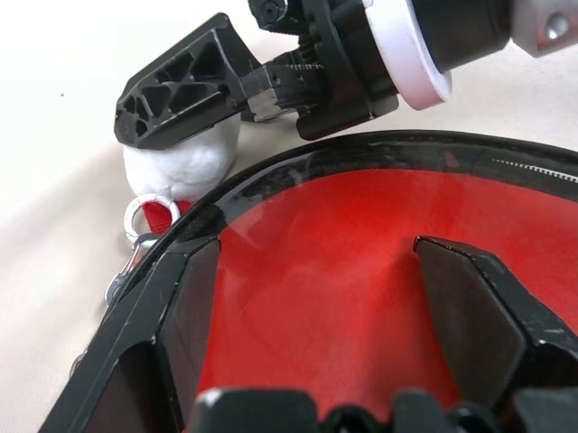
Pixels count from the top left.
From the viewpoint of this shot, is point (292,335) under 17 cm away?
Options: No | Yes
Answer: Yes
Guess how far point (337,276) is from the lens.
Options: 6.8 cm | 2.5 cm | 11.1 cm | 4.1 cm
Answer: 11.1 cm
Camera distance of point (136,87)?
Options: 5.9 cm | 2.8 cm | 12.5 cm
Answer: 12.5 cm
What distance separates point (331,39) from the camera?
Options: 5.3 cm | 10.3 cm
Answer: 10.3 cm
Give me the range from the camera to point (457,218).
Options: 11.7 cm | 7.3 cm
Answer: 11.7 cm
What distance separates point (190,220) from the camera?
Options: 12.5 cm | 55.3 cm | 33.7 cm | 20.6 cm
Answer: 12.5 cm
